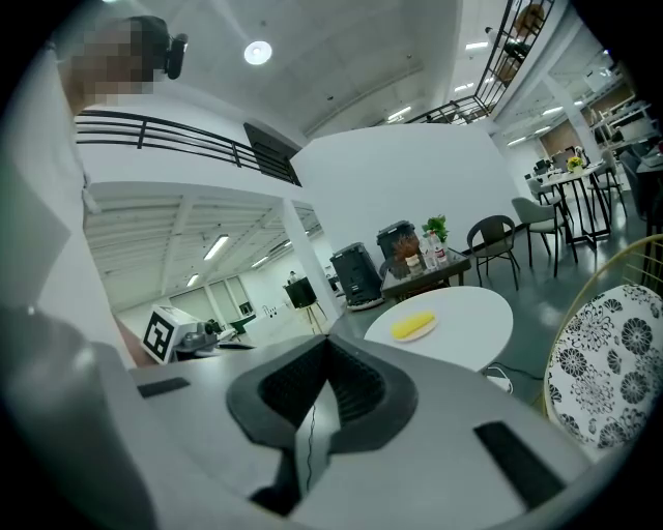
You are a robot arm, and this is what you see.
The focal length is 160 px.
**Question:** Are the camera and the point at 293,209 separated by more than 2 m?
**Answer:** Yes.

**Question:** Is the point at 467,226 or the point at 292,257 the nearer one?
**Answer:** The point at 467,226.

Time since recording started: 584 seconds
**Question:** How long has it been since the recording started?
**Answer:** It has been 584 seconds since the recording started.

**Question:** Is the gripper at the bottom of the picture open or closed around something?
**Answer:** Open and empty

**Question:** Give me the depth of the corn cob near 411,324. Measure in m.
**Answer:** 0.46 m.

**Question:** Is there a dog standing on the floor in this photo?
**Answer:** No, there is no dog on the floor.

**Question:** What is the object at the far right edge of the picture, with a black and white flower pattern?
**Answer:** It is a chair with a floral-patterned cushion.

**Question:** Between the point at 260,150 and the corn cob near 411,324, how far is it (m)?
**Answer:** 6.55 m.

